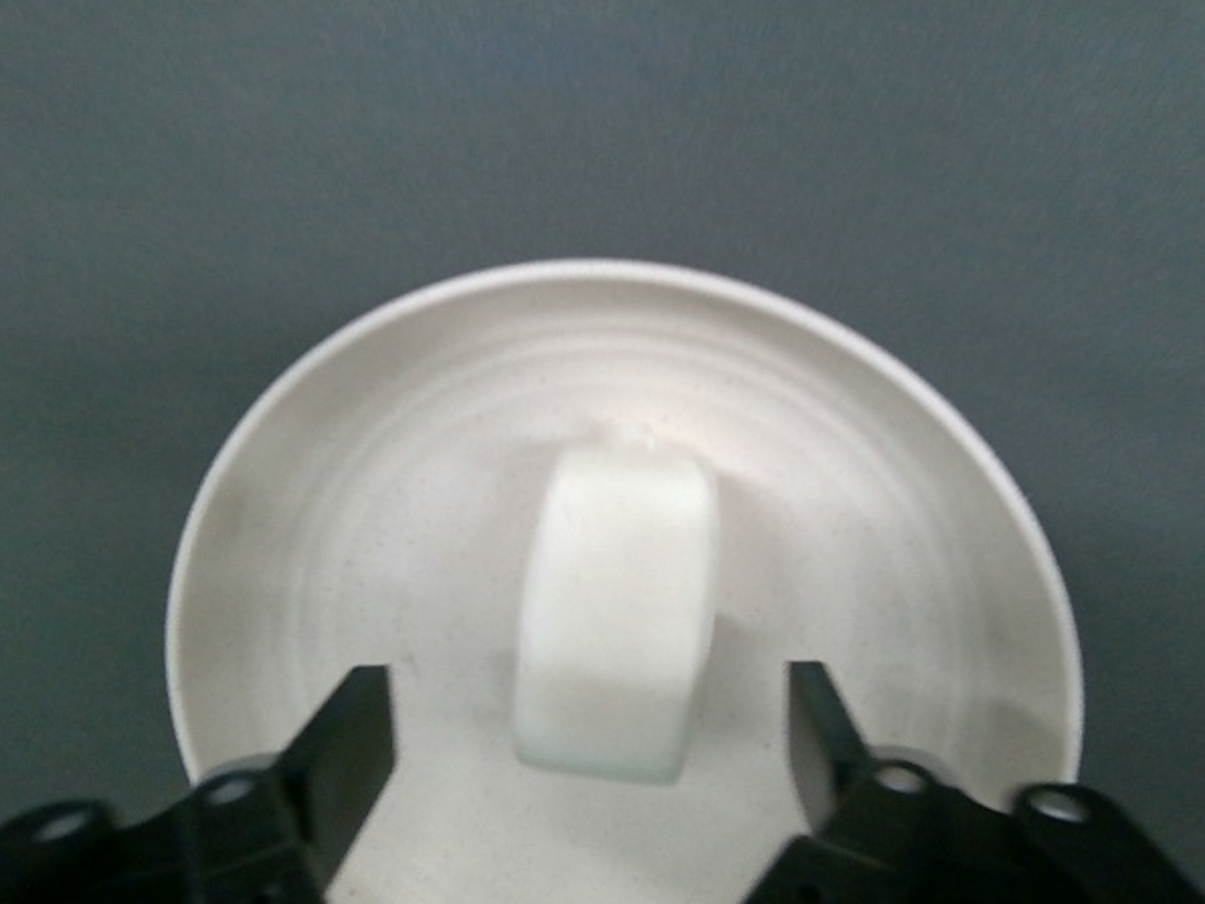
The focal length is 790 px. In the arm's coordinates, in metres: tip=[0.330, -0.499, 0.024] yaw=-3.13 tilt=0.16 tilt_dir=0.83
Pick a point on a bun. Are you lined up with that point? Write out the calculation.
Bun: pixel (615, 609)
Where the gripper would land: (591, 723)
Offset right in the picture ≈ 0.005 m
Offset up in the picture ≈ 0.027 m
Picture right, in the arm's axes = (cos(yaw), sin(yaw)) = (cos(-3.13), sin(-3.13)) = (-1.000, -0.012)
Picture up, in the arm's axes = (-sin(yaw), cos(yaw)) = (0.012, -1.000)
Move = offset right * picture right + offset up * picture up = 0.005 * (-1.000, -0.012) + 0.027 * (0.012, -1.000) = (-0.005, -0.027) m
New position = tip + move = (0.330, -0.499) + (-0.005, -0.027) = (0.325, -0.526) m
Length of the move = sqrt((-0.005)^2 + (-0.027)^2) = 0.027 m
Lined up (within 0.02 m)? 0.027 >= 0.02, so no
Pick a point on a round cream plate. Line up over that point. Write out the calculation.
Round cream plate: pixel (352, 367)
Where the gripper would land: (591, 723)
Offset right in the picture ≈ -0.051 m
Offset up in the picture ≈ 0.075 m
Picture right, in the arm's axes = (cos(yaw), sin(yaw)) = (cos(-3.13), sin(-3.13)) = (-1.000, -0.012)
Picture up, in the arm's axes = (-sin(yaw), cos(yaw)) = (0.012, -1.000)
Move = offset right * picture right + offset up * picture up = -0.051 * (-1.000, -0.012) + 0.075 * (0.012, -1.000) = (0.052, -0.074) m
New position = tip + move = (0.330, -0.499) + (0.052, -0.074) = (0.382, -0.573) m
Length of the move = sqrt(0.052^2 + (-0.074)^2) = 0.090 m
Lined up already (within 0.02 m)? 0.090 >= 0.02, so no
